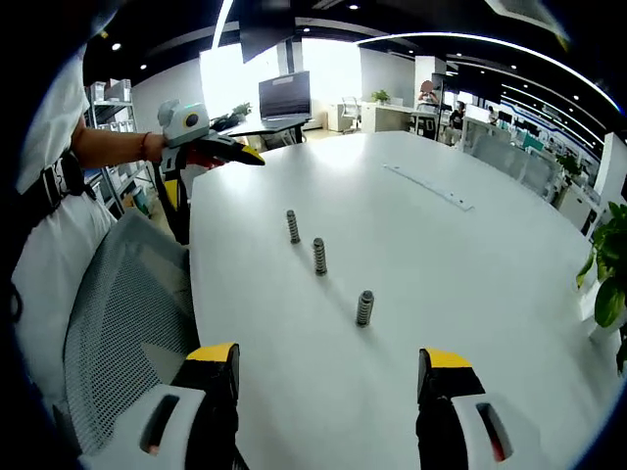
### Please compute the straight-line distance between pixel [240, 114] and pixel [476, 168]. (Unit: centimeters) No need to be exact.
roughly 300 cm

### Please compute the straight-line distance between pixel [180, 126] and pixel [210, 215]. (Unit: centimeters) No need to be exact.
roughly 25 cm

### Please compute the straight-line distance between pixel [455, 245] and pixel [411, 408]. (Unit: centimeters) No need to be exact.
roughly 28 cm

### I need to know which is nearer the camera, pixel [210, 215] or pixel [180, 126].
pixel [180, 126]

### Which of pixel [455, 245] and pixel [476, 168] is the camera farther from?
pixel [476, 168]

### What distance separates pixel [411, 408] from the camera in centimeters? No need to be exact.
roughly 15 cm

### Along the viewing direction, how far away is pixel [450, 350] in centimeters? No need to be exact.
roughly 19 cm

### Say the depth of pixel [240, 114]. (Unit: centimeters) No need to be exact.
roughly 236 cm

